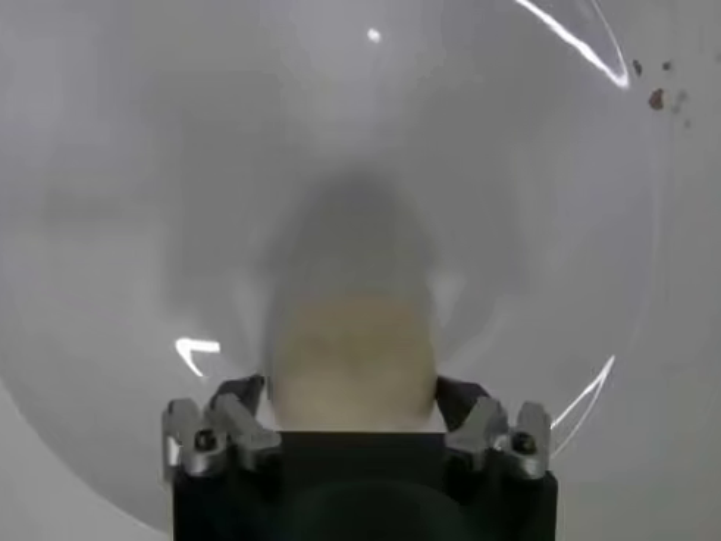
is the white plate at column 69, row 221 further away than 0.31 m from cam
True or false?
Answer: false
Length of the straight line joining the white plate at column 69, row 221 and pixel column 228, row 128? Round it.
Answer: 0.09 m
distance from camera to pixel column 260, row 156? Round it.
Answer: 0.23 m
Range to pixel column 129, row 335? Round it.
Answer: 0.22 m
Determine the distance from pixel column 127, row 109 to pixel column 544, row 278. Round it.
Answer: 0.22 m
Measure the straight-line distance from pixel column 260, row 156 to pixel column 129, row 335. Round it.
Answer: 0.11 m
